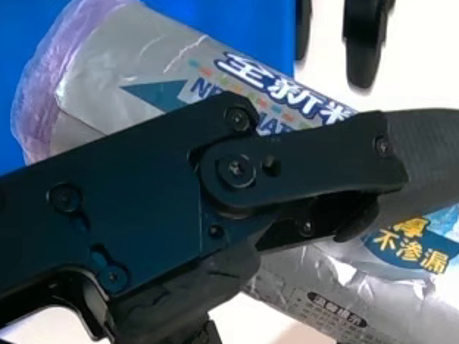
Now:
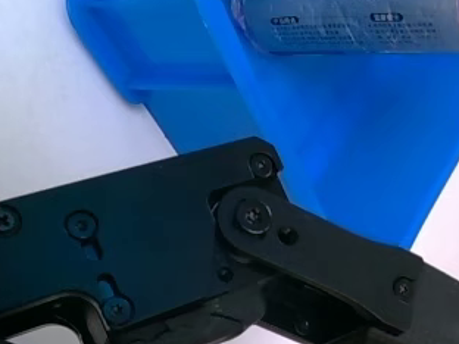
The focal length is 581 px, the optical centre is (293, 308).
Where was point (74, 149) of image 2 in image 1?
out of view
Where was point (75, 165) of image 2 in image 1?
out of view
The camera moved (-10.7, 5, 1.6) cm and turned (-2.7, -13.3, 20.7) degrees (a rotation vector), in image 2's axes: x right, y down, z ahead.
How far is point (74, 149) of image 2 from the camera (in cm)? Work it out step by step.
In image 1: out of view, so can't triangulate
Estimated depth ≈ 22.3 cm
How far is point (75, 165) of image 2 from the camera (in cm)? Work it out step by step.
In image 1: out of view, so can't triangulate
Estimated depth ≈ 22.6 cm
